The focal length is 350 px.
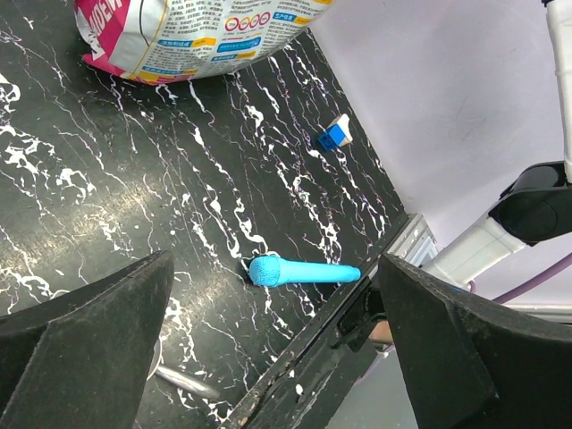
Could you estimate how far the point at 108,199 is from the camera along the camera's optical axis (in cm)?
44.7

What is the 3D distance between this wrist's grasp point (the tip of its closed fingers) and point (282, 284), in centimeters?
44.5

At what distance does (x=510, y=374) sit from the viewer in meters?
0.065

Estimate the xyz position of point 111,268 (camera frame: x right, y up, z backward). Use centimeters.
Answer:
(-21.0, -6.4, -43.4)

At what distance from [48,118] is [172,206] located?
184mm

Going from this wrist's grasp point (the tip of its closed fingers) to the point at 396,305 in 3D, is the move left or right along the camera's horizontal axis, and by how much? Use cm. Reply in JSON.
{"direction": "right", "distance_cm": 4.4}

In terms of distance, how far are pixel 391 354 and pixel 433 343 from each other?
2.257ft

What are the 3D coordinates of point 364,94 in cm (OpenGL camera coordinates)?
(18.8, 27.3, -77.5)

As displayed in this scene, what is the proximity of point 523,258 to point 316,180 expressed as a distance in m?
0.482

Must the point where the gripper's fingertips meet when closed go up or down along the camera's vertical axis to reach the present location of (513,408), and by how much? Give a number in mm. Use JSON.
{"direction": "down", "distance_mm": 19}

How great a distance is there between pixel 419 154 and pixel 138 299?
2.483 ft

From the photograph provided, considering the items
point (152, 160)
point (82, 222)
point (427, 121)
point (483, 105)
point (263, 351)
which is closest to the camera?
point (82, 222)

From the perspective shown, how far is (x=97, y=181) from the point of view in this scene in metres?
0.443

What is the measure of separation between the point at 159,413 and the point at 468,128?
2.328ft

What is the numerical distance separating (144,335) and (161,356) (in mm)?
374

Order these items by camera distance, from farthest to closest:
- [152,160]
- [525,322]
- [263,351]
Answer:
1. [263,351]
2. [152,160]
3. [525,322]

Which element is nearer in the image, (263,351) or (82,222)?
(82,222)

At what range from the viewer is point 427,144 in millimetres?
742

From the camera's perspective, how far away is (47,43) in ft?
1.433

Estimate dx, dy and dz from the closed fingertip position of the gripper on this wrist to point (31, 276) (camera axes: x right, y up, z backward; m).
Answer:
(-0.274, -0.048, -0.235)

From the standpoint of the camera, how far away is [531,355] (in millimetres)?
60

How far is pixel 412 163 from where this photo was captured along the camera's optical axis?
30.83 inches

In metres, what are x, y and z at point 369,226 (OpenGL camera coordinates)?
(0.191, -0.020, -0.744)

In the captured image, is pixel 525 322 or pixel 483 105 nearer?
pixel 525 322

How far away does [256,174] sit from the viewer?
59.3cm

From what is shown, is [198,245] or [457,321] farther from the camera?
[198,245]

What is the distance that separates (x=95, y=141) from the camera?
45.0cm
